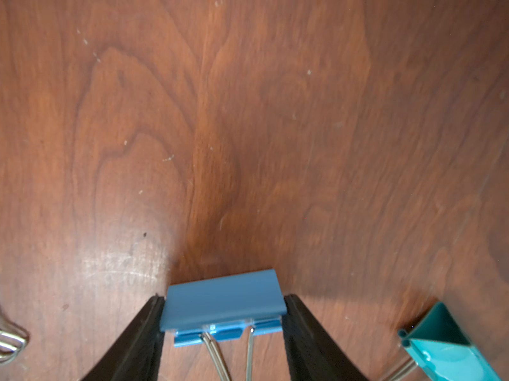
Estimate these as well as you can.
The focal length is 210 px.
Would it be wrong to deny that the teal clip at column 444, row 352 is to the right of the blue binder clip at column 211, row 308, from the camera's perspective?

yes

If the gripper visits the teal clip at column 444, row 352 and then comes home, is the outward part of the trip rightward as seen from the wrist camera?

yes

